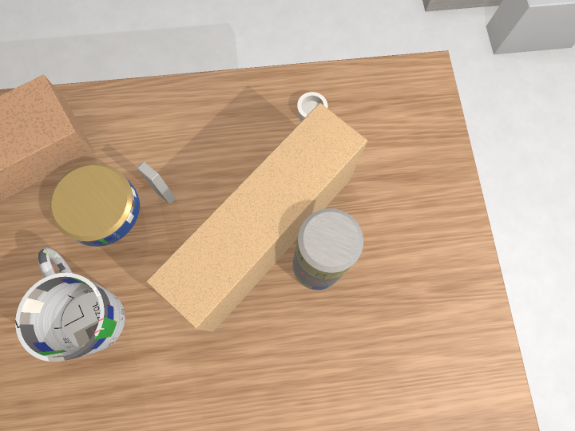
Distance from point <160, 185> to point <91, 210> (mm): 79 mm
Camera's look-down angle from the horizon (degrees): 74 deg
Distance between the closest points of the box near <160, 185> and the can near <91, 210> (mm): 19 mm
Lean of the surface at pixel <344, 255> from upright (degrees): 90 deg
